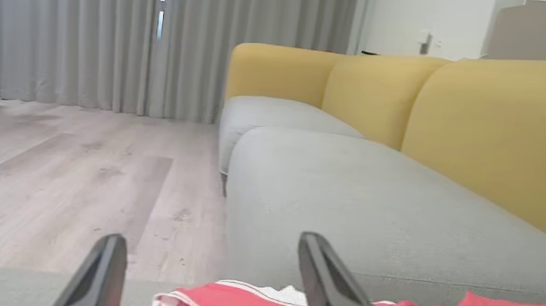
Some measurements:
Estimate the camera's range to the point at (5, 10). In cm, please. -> 329.5 cm
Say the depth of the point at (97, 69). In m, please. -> 3.478 m
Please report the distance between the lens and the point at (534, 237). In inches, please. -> 31.9 in
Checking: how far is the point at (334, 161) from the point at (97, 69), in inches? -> 115.1 in
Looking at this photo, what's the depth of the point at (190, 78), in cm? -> 359.1 cm
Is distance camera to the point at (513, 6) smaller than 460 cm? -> Yes
